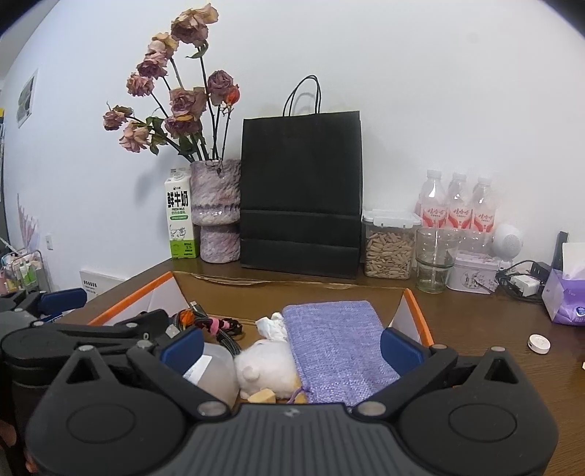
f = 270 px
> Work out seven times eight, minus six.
50
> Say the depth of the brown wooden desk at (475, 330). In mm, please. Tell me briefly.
335 millimetres, roughly.
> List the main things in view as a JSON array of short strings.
["vase of flowers", "black paper bag", "carton", "clear plastic bottles", "lidded clear container", "open cardboard box", "purple fabric item", "white plush item", "black cables", "black gripper", "dark brown table"]
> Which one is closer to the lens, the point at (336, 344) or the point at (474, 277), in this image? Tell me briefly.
Closer: the point at (336, 344)
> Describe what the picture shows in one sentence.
A black gripper faces an open box holding a purple fabric item and other objects on a dark brown table, with a vase of flowers, a black paper bag and plastic bottles behind it.
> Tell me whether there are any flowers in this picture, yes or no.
Yes, there are.
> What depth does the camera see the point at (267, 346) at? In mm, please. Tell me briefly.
Estimated at 249 millimetres.
